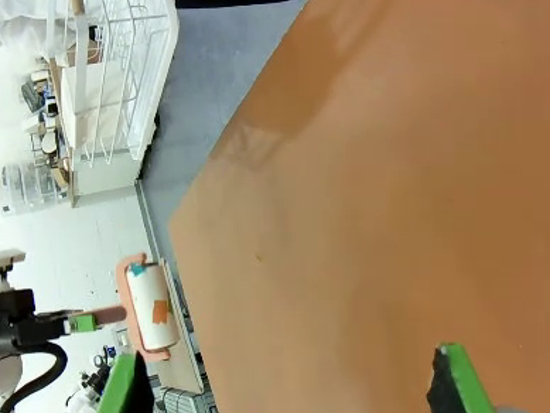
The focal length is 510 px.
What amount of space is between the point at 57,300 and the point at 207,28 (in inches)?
116.14

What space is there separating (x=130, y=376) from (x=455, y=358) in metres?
0.087

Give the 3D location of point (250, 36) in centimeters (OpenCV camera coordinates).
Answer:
(-13.0, -89.3, 258.5)

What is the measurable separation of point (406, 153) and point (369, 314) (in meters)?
0.193

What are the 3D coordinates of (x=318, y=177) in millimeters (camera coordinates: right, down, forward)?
(53, -35, 617)

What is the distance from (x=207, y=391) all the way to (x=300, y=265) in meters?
1.818

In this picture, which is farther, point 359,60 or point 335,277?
point 335,277

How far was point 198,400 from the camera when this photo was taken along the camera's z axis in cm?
227.1

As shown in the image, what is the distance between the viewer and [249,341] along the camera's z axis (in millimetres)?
954

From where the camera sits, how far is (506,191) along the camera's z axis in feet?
1.163

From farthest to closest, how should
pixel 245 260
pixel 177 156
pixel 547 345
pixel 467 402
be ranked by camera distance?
1. pixel 177 156
2. pixel 245 260
3. pixel 547 345
4. pixel 467 402

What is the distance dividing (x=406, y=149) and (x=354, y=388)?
31.6cm

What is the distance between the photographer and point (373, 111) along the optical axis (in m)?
0.496

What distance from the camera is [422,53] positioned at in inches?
16.45

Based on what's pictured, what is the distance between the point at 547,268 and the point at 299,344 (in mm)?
473

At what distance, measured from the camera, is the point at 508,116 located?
34.3 cm

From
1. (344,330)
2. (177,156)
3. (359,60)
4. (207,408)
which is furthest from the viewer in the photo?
(177,156)

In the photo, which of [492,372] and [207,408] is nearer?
[492,372]

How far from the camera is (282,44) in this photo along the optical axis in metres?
0.653

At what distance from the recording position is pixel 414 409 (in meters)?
0.491

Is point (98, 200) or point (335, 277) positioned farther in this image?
point (98, 200)

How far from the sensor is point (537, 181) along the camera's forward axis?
1.069ft

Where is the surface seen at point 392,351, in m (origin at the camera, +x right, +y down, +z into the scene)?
(0.124, 0.153, 0.519)
